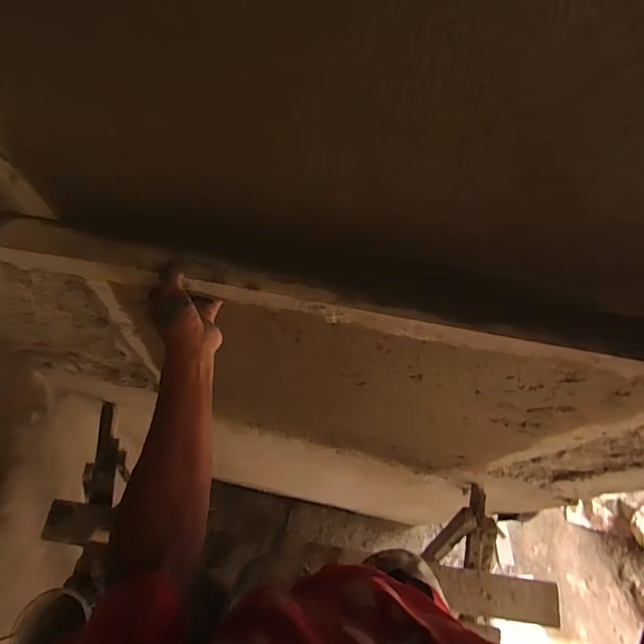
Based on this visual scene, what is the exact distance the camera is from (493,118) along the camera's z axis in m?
0.346

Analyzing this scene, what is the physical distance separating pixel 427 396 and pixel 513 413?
0.164m

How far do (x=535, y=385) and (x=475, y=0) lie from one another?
0.600 metres

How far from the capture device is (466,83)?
321mm

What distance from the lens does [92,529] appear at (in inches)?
56.86

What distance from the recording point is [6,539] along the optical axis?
1.526 meters

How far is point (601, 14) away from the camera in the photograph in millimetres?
270

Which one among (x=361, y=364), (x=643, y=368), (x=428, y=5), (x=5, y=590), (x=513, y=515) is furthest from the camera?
(x=513, y=515)

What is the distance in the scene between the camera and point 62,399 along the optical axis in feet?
5.224

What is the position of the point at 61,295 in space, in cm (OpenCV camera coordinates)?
(-49.6, -5.0, 85.9)

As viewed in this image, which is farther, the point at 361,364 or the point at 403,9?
the point at 361,364

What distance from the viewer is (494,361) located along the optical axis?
704 mm

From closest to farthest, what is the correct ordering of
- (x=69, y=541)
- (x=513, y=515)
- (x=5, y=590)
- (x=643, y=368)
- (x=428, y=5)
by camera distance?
(x=428, y=5) → (x=643, y=368) → (x=69, y=541) → (x=5, y=590) → (x=513, y=515)

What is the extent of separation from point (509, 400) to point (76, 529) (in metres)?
1.374

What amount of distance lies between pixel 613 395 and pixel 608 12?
607 mm

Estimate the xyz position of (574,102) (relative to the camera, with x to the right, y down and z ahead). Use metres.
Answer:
(0.171, -0.149, 0.319)

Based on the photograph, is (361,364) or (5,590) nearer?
(361,364)

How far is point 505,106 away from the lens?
1.091 feet

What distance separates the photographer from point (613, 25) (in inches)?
10.80

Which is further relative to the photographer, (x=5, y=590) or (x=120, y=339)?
(x=5, y=590)

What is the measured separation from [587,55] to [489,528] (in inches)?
57.86

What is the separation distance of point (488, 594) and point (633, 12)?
1.486 meters

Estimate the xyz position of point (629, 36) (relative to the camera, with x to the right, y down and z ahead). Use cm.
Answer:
(18.1, -16.8, 27.8)
